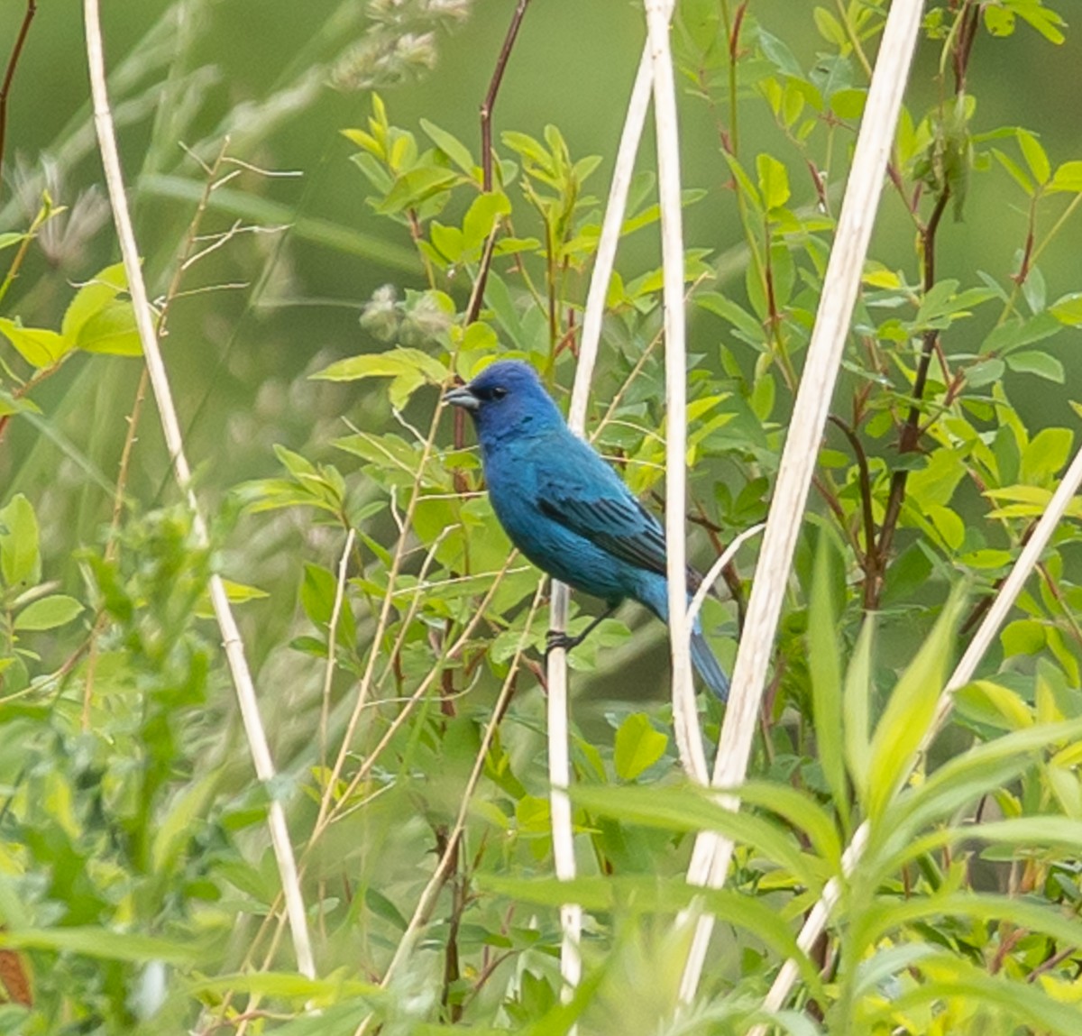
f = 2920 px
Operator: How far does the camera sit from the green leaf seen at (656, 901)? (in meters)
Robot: Roughly 0.83 metres.
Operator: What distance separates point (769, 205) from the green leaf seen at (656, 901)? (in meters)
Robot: Roughly 0.47 metres.
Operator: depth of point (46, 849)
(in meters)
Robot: Roughly 0.83 metres.
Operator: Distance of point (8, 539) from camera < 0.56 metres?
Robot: No.
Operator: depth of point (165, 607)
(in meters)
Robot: Roughly 0.84 metres.
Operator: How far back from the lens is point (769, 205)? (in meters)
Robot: Roughly 1.22 metres.
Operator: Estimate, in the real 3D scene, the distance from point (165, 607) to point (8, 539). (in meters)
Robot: Roughly 0.29 metres.
